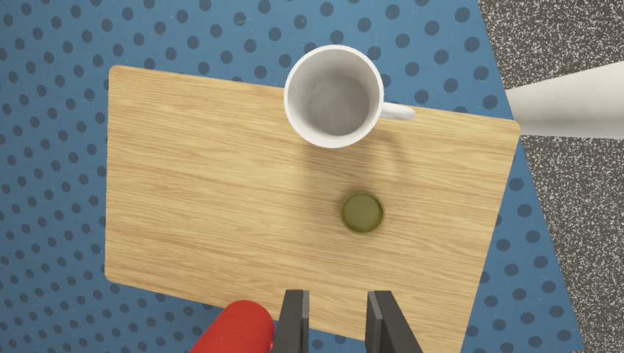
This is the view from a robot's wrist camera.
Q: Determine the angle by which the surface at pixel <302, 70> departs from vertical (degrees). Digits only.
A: 2
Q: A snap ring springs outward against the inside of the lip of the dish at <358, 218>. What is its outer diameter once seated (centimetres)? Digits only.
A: 4.6
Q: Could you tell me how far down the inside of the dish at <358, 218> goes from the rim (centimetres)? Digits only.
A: 0.9
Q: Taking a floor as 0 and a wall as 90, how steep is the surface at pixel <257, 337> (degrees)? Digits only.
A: 87
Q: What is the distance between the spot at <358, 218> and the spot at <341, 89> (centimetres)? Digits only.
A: 14.7
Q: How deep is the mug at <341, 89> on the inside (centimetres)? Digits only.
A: 9.0
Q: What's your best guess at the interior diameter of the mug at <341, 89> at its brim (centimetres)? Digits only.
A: 7.3
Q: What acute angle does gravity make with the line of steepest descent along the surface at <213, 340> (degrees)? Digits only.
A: 2
